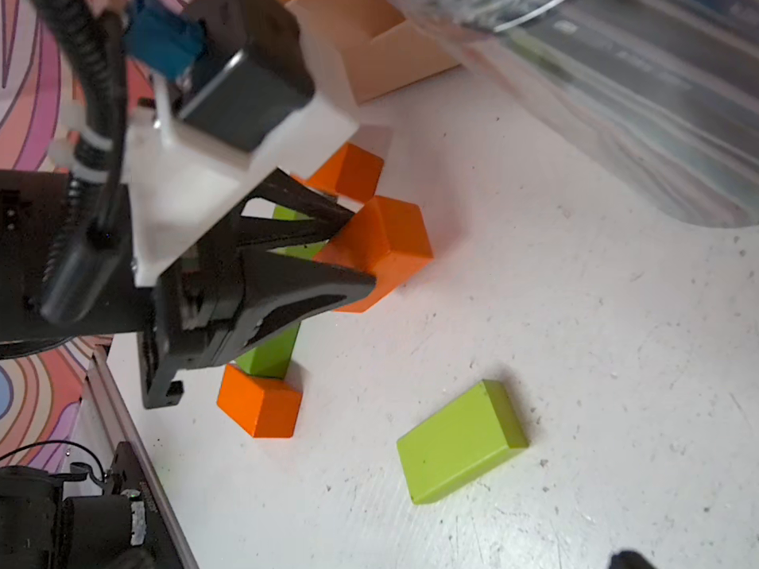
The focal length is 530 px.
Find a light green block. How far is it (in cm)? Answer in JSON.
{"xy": [461, 444], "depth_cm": 23.6}
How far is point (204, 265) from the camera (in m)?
0.191
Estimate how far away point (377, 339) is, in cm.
31.1
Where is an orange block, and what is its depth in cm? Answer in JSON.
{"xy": [381, 245], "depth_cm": 24.8}
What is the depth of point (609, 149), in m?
0.148
